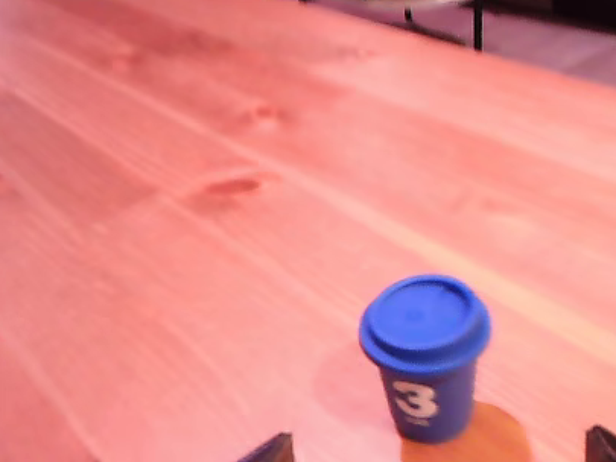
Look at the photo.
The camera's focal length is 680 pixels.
What's the camera's distance to the coffee capsule @ (423,362) (cm)? Roughly is fine.
The coffee capsule @ (423,362) sits about 18 cm away.

How wide does the coffee capsule @ (423,362) measure (cm)? Roughly is fine.
I'd put it at 3 cm.

Determine the length of the coffee capsule @ (423,362). Measure in cm. Roughly is fine.
About 5 cm, I think.

